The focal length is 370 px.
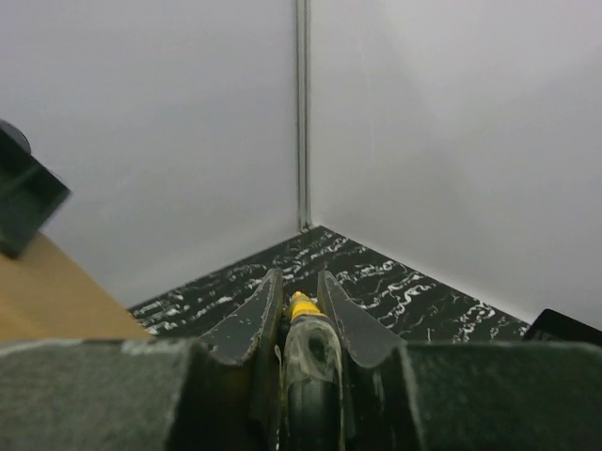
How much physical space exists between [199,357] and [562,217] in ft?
2.47

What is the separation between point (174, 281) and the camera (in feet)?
2.83

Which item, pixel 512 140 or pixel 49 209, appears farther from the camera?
pixel 512 140

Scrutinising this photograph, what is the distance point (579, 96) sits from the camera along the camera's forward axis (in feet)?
1.83

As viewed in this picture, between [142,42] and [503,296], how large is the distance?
34.42 inches

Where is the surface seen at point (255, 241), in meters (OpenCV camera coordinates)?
(-0.138, 0.035, 1.034)

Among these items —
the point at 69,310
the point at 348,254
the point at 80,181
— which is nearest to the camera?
the point at 69,310

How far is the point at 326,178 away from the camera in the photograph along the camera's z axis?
1.03m

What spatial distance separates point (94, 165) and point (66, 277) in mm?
600

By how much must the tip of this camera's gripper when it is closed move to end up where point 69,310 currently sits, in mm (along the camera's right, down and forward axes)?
(-108, 18, 20)

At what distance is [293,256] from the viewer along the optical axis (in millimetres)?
959

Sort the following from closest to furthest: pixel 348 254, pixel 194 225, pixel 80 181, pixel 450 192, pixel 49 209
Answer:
1. pixel 49 209
2. pixel 80 181
3. pixel 450 192
4. pixel 194 225
5. pixel 348 254

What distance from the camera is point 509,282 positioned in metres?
0.74

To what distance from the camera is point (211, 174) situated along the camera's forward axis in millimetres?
877

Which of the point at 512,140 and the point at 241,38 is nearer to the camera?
the point at 512,140

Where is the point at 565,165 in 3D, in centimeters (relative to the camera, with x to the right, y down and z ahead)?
(43.3, -10.6, 60.4)

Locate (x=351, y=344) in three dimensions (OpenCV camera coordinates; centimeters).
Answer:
(1.0, 2.4, 7.5)

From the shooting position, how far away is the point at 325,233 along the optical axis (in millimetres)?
1069

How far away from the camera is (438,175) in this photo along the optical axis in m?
0.78

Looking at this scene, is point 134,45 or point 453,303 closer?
point 134,45

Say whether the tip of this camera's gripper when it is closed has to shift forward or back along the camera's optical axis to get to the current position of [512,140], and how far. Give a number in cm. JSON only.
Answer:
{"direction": "forward", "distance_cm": 50.1}

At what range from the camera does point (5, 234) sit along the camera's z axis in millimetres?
167

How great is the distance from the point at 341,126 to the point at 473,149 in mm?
338

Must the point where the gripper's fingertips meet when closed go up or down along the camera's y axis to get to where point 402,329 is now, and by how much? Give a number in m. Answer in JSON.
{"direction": "down", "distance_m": 0.175}

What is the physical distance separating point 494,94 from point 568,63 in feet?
0.37

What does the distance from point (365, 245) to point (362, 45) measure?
494 mm

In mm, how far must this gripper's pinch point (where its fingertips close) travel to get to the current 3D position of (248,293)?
694
